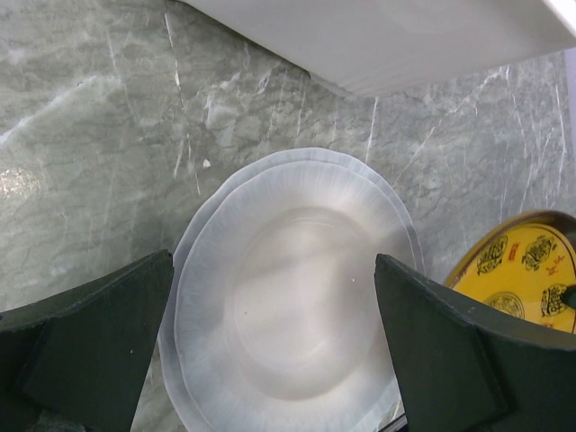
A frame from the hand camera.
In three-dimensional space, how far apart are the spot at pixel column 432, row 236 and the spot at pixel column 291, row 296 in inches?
approx 7.3 inches
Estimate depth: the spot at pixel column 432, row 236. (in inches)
The spot at pixel column 432, row 236 sits about 14.0 inches away.
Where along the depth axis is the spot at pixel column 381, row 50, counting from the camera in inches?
I'd estimate 7.9 inches.
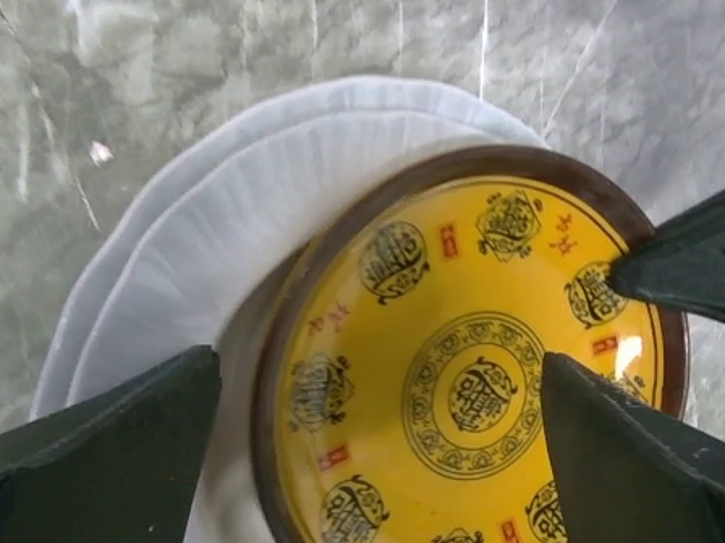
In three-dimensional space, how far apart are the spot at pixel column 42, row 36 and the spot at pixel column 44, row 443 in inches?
approx 4.9 inches
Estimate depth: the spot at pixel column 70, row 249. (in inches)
The spot at pixel column 70, row 249 sits about 6.9 inches away.
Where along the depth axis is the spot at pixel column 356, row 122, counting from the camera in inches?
I'd estimate 6.5 inches.
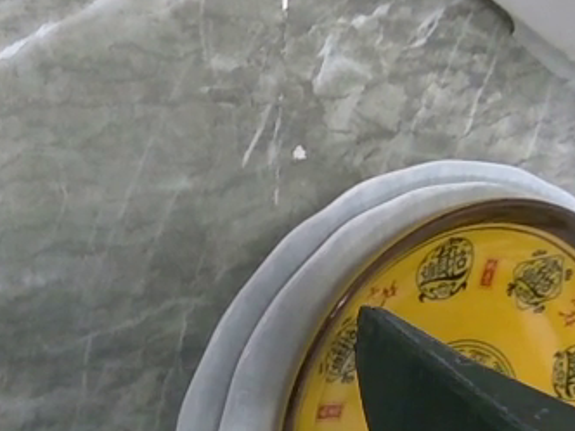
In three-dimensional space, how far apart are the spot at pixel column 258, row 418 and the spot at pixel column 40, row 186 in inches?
approx 3.9 inches
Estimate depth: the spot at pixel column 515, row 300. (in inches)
The spot at pixel column 515, row 300 sits about 9.7 inches away.
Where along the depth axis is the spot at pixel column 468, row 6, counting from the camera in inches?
I'd estimate 11.4 inches.
